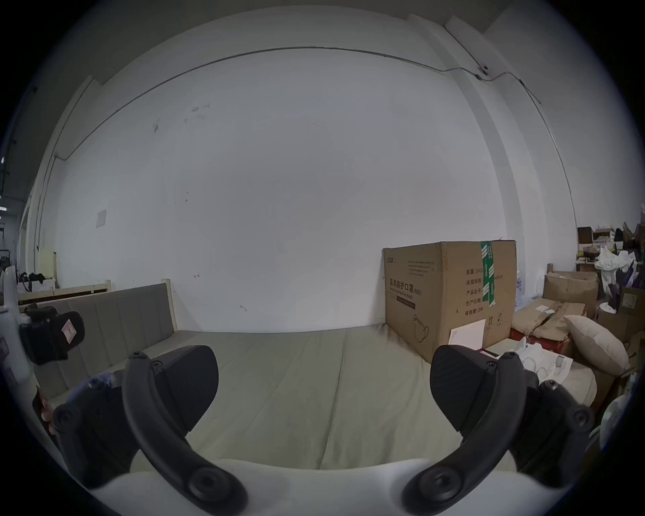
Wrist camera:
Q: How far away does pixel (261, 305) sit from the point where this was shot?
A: 1144mm
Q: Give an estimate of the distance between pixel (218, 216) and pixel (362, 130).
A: 1203mm
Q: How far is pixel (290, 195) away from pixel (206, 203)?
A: 593mm
